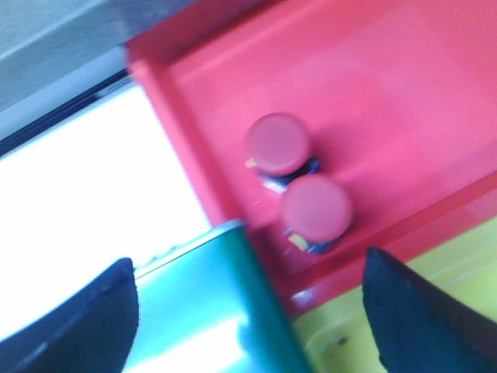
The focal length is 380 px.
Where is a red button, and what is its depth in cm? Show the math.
Location: (316, 205)
Endpoints: (287, 189), (346, 229)
Span in the image = sqrt((346 - 287)^2 + (229 - 189)^2) = 71 px
Actual span: about 3.7 cm
Depth = focal length * actual span / span in the image = 380 * 3.7 / 71 = 19.8 cm
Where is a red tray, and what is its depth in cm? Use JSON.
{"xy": [389, 81], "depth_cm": 29.2}
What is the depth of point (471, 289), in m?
0.245
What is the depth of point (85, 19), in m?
0.254
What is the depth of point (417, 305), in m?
0.082
